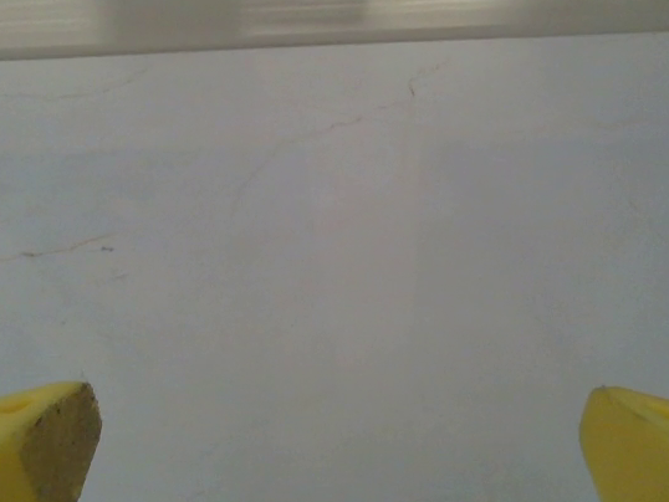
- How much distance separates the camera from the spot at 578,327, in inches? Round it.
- Maybe 8 inches.
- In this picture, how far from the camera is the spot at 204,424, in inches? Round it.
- 7 inches, roughly.
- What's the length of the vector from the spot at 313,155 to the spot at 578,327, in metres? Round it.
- Somewhere around 0.17 metres.
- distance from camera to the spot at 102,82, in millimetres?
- The spot at 102,82 sits about 376 millimetres away.
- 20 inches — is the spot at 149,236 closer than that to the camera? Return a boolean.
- true
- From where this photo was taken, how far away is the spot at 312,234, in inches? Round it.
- 10 inches.
